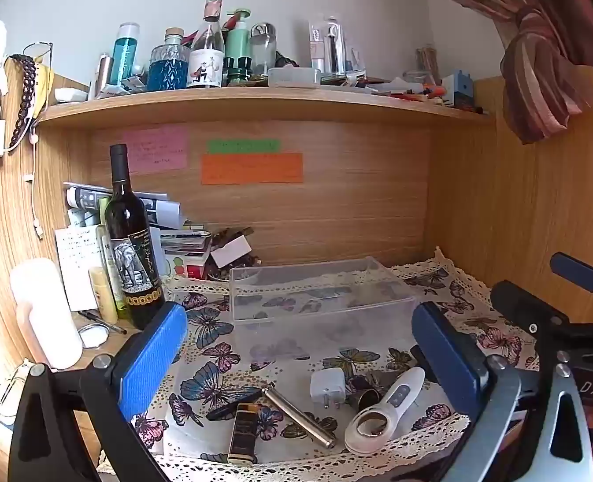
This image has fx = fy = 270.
Input: Estimate depth: the spot at x=246, y=41. Report lengths in cm. Format: JSON
Output: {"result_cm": 36.9}
Input: How far would I have to move to get from the spot at x=155, y=108 to the spot at x=409, y=176 in a straight line (cm)? Format: JSON
Output: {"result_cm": 54.7}
Input: i need the depth for the spot at x=409, y=176
Report lengths in cm. Format: JSON
Output: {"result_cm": 58.7}
Input: How much farther than the spot at x=402, y=397 is the spot at x=155, y=108 from the camera (cm)? Format: JSON
Output: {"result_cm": 5.9}
Input: i need the depth for the spot at x=515, y=231
Report lengths in cm. Format: JSON
Output: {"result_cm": 34.7}
Input: Straight-line distance, the spot at x=197, y=321 to the spot at x=402, y=397 (cm)? Format: JSON
Output: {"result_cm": 31.3}
